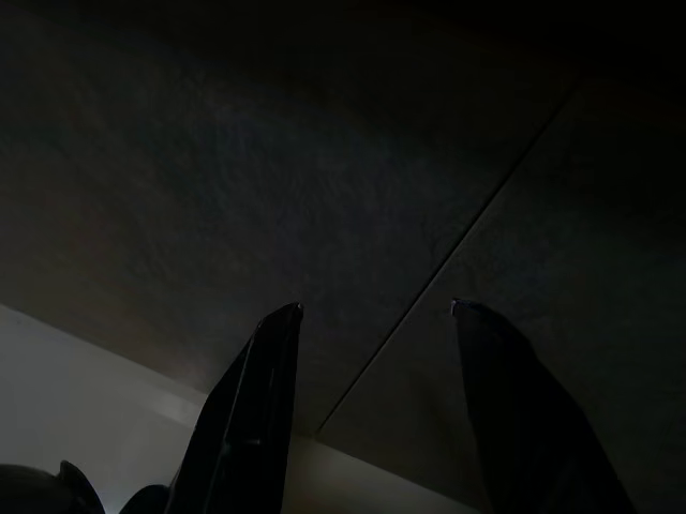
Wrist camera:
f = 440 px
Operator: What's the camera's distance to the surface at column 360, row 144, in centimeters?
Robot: Somewhere near 15 centimeters.
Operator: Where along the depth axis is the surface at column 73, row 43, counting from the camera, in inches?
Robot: Looks like 7 inches.
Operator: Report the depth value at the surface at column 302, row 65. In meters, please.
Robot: 0.14 meters from the camera.
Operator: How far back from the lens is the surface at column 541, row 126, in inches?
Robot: The camera is 5 inches from the surface at column 541, row 126.
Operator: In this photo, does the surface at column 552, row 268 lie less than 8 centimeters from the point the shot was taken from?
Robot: no
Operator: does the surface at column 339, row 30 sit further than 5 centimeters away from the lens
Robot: yes
